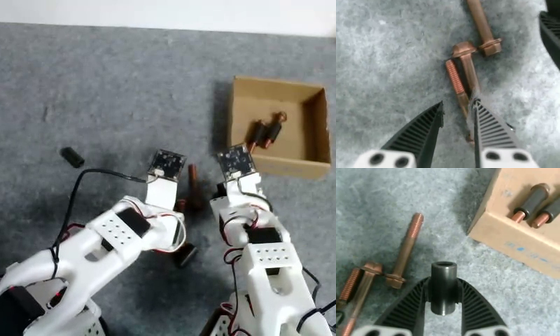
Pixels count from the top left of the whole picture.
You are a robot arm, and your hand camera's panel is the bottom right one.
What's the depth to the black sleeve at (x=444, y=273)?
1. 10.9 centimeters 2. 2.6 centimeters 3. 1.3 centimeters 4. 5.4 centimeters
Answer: 1
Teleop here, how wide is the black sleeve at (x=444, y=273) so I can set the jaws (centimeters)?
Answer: 2.2 centimeters
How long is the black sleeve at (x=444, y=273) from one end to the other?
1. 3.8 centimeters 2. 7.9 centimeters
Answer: 1
